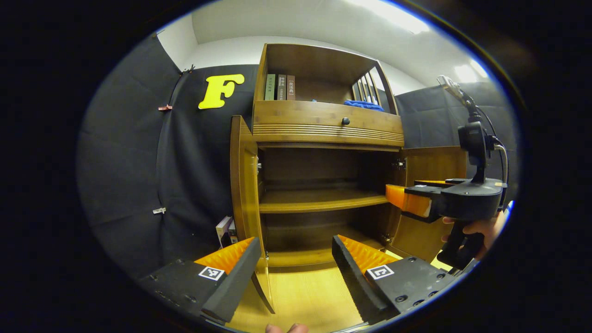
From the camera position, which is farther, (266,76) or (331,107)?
(266,76)

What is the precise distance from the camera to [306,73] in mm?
704

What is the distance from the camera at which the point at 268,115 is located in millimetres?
399

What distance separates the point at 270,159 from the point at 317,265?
603 millimetres

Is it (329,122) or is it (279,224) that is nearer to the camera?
(329,122)

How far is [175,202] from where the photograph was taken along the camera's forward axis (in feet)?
2.19

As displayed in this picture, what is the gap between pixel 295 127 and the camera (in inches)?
16.04

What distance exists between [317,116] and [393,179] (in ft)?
1.31

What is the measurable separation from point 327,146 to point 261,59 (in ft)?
1.56

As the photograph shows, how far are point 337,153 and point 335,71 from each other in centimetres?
56.0

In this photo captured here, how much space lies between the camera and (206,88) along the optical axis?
0.71 metres

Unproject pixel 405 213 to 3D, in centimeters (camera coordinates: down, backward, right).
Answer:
(8.8, -19.4, 19.1)

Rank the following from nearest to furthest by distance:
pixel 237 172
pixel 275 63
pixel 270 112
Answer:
pixel 237 172, pixel 270 112, pixel 275 63

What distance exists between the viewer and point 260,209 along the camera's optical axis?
1.353ft

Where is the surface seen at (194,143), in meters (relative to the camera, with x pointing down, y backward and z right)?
(-0.172, -0.714, -0.586)

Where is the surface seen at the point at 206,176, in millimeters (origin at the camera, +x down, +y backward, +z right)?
(49, -741, -507)

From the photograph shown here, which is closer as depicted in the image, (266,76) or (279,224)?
(266,76)

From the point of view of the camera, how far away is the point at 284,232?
2.489 feet

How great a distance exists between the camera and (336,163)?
31.00 inches

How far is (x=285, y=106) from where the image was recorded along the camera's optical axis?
407 mm

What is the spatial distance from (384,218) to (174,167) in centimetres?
115.9

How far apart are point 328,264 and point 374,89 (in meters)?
0.98

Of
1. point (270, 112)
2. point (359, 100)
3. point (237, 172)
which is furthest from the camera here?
point (359, 100)
